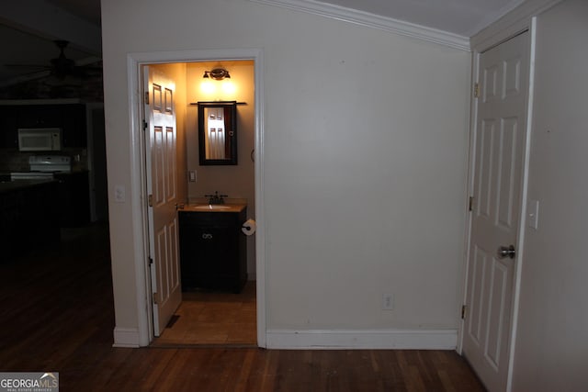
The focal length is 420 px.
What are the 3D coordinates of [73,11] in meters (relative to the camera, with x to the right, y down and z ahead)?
(-2.40, -2.01, 4.61)

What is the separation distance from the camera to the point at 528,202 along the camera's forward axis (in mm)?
2068

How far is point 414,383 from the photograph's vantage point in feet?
8.69

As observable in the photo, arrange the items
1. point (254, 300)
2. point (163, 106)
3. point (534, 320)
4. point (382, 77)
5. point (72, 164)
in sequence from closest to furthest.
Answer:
point (534, 320), point (382, 77), point (163, 106), point (254, 300), point (72, 164)

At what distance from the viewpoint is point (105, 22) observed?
2922mm

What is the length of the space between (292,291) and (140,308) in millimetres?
1136

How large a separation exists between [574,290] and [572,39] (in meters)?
1.01

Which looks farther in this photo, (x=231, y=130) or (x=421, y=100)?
(x=231, y=130)

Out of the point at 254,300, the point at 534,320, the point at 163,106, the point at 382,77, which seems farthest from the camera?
the point at 254,300

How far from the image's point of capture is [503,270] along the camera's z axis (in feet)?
7.70

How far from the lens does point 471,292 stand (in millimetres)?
2830

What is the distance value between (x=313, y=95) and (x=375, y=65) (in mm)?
457

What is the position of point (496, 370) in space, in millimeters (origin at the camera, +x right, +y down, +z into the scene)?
(1144, 986, 2398)

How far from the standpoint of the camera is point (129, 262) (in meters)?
3.11

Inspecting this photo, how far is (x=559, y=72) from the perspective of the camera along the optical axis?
1816 mm

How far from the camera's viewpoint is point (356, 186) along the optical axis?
2969 mm

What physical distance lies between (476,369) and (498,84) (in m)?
1.77

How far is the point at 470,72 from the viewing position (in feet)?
9.27

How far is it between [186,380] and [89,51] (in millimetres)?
4562

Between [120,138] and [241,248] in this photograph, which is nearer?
[120,138]

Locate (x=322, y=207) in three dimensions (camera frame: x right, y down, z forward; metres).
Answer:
(0.20, 0.08, 2.99)

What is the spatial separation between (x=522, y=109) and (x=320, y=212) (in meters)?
1.41

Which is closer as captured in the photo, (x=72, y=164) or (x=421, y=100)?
(x=421, y=100)
